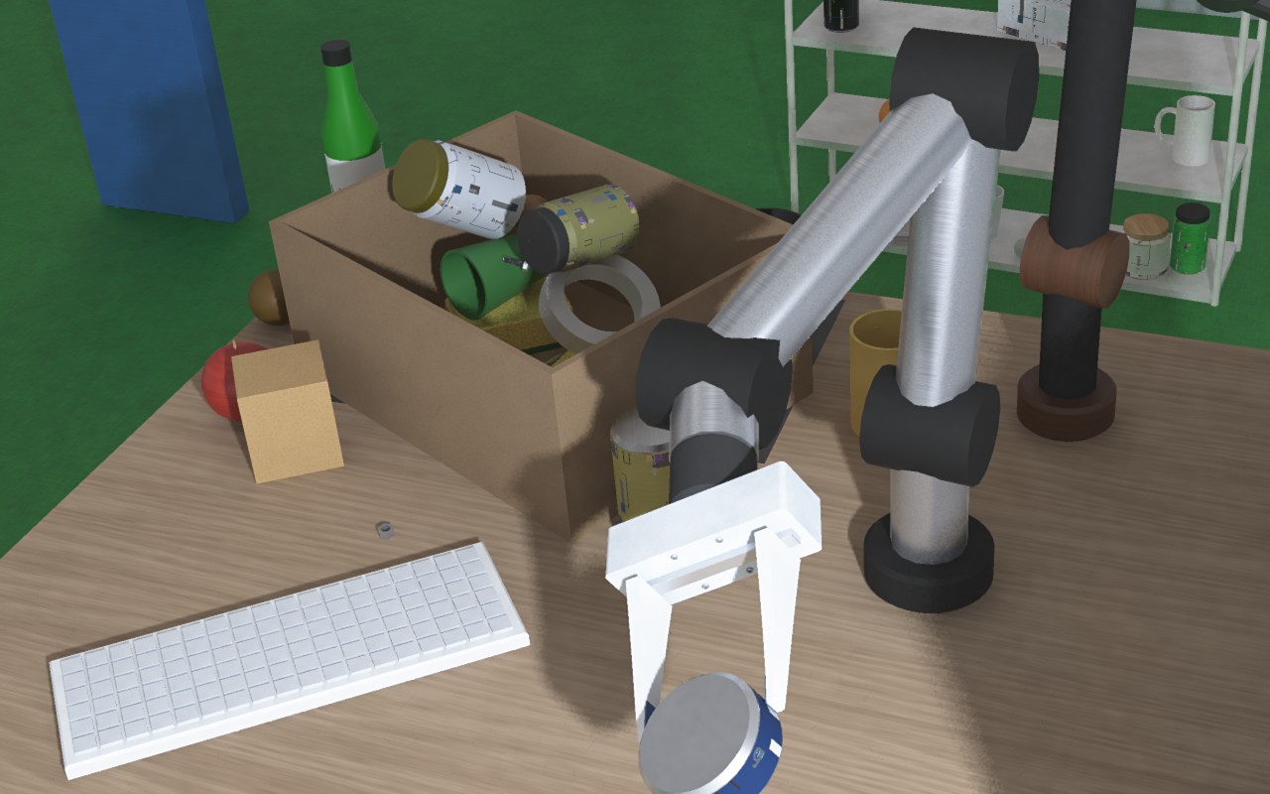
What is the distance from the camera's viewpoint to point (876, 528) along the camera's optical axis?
1518mm

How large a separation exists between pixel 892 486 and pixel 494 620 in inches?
12.93

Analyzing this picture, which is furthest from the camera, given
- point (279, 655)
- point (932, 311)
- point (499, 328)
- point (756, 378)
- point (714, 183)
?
point (714, 183)

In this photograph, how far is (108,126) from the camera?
3.984 meters

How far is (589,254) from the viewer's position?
171.2 cm

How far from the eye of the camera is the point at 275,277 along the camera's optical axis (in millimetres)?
1895

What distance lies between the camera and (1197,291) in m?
3.455

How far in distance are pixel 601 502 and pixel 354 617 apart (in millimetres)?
231

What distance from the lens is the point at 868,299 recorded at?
6.172 feet

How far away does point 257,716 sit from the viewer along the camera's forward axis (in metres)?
1.425

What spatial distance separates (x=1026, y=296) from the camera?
3.516m

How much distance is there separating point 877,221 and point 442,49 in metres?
3.532

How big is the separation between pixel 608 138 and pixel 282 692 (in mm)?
2893

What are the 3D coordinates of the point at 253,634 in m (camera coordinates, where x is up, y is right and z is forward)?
(-0.188, -0.302, 1.494)

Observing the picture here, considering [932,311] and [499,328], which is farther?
[499,328]

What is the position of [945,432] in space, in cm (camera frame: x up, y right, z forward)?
(-2.6, 22.9, 139.4)

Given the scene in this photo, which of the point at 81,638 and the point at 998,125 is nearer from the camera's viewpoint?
the point at 998,125
